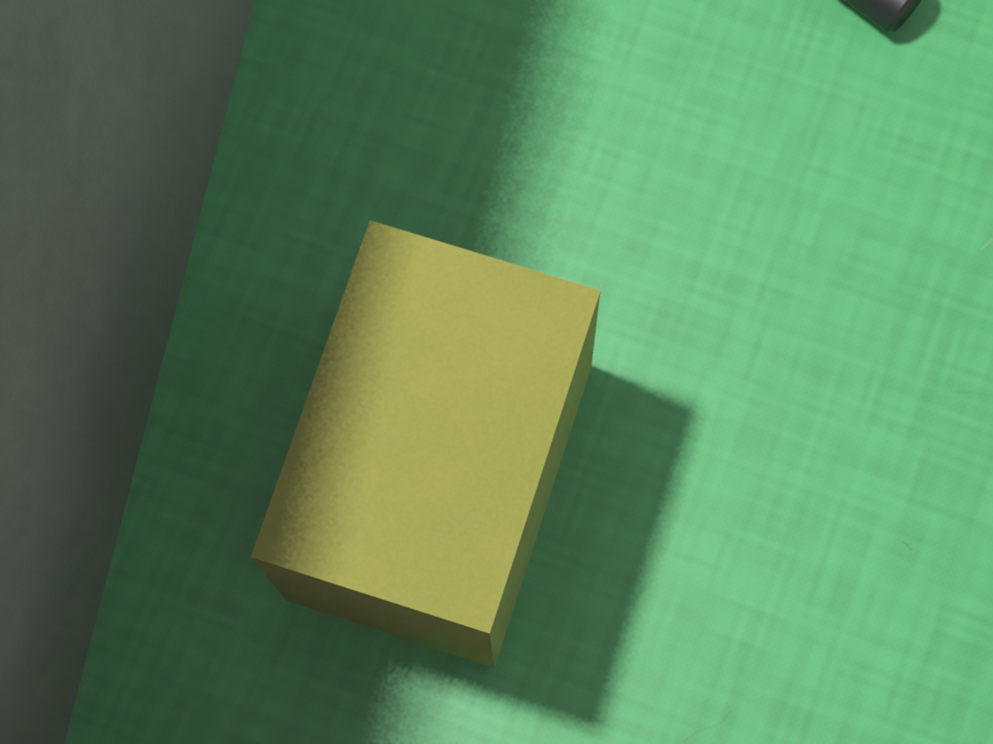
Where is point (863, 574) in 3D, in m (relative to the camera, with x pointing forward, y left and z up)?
(0.407, -0.070, -0.039)

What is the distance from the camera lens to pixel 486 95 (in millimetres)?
432

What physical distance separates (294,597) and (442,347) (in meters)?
0.063

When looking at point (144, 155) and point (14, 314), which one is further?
point (144, 155)

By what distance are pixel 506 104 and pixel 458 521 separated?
0.109m

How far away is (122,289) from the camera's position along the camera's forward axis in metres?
0.376

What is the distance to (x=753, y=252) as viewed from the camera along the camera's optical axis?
42.3 cm

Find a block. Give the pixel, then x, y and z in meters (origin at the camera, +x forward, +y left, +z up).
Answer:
(429, 443), at (0.360, 0.011, -0.012)

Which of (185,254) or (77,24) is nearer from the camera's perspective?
(77,24)

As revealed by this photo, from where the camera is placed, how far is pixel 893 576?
1.334 feet

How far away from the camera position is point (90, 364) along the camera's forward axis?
36.4 cm

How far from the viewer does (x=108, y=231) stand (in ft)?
1.177

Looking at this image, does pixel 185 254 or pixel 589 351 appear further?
pixel 185 254

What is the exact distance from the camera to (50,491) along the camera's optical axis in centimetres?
35.5

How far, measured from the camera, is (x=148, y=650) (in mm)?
405

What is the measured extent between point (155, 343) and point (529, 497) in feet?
0.303

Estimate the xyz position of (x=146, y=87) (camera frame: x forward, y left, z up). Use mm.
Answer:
(365, 60, 49)

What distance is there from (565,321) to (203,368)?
0.088m
